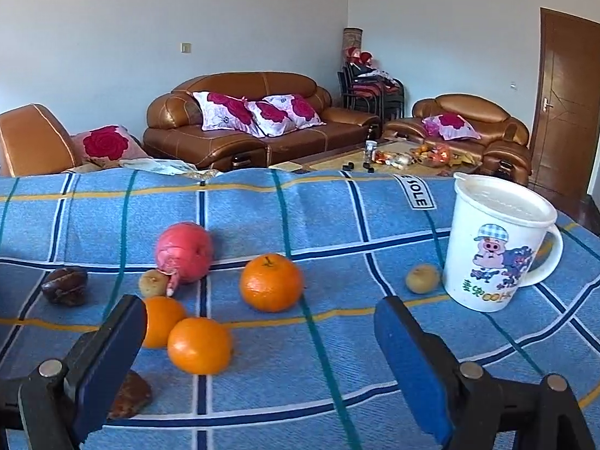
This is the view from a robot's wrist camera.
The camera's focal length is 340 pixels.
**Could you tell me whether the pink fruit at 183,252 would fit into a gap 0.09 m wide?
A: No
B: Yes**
B

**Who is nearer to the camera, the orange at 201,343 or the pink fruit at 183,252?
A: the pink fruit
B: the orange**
B

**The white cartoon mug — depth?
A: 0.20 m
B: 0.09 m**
A

